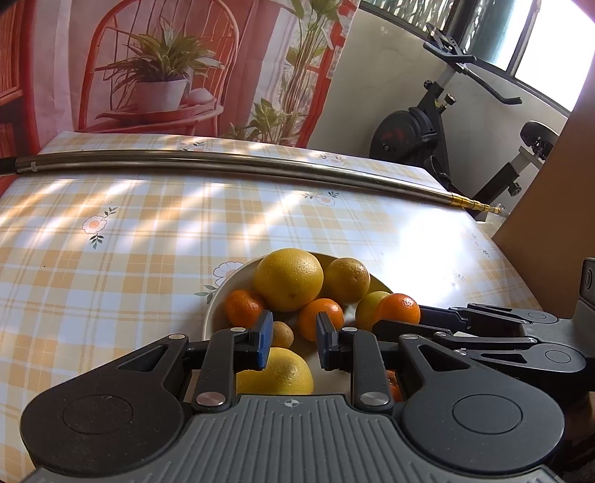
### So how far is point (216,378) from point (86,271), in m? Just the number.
0.210

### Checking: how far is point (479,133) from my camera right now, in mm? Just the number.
1046

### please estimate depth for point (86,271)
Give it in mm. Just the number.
200

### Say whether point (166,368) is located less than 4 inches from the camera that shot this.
yes

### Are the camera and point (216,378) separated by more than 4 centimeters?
yes

